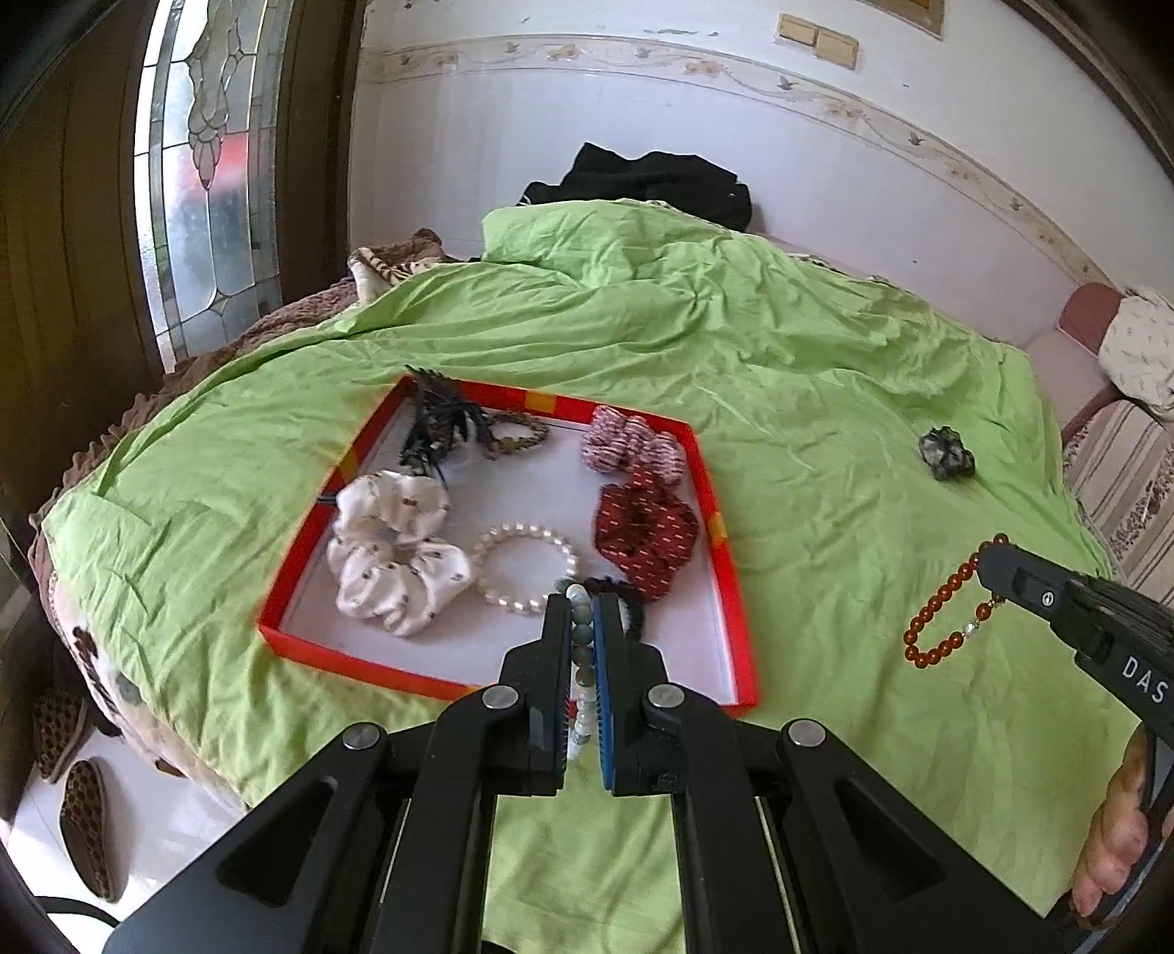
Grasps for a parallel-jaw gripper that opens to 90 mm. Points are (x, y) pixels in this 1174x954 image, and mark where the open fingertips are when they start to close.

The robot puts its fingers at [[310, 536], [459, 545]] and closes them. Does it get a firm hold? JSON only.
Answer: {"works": false, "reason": "slips"}

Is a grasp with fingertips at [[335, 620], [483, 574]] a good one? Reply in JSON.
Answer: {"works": true}

